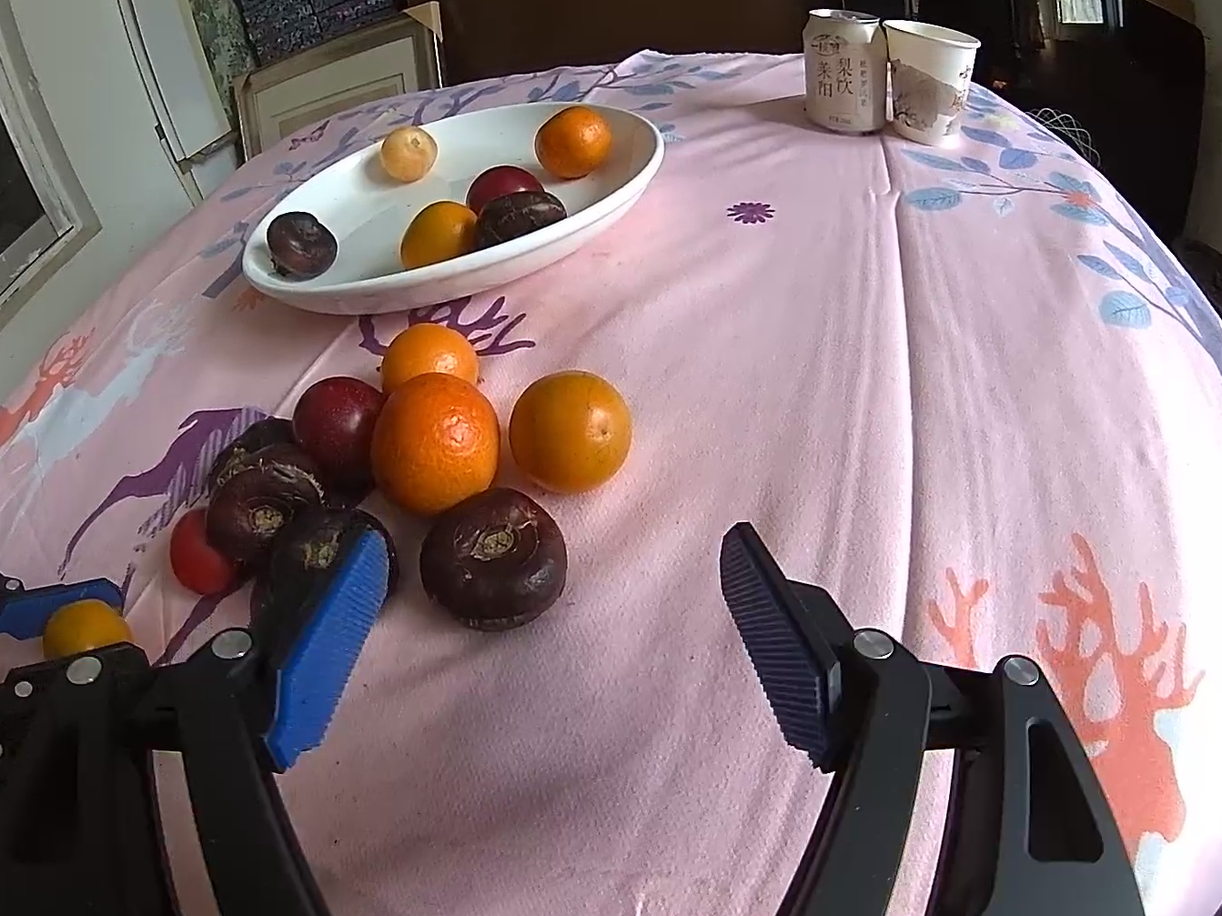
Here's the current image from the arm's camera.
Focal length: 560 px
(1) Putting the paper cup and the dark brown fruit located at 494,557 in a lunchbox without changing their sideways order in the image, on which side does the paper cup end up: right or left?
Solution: right
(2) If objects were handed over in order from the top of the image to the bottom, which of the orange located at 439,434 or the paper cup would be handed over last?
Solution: the orange
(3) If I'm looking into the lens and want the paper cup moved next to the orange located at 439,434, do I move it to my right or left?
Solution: right
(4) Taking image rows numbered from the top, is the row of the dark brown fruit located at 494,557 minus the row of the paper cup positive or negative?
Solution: positive
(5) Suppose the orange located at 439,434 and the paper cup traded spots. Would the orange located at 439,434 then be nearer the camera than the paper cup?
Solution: no
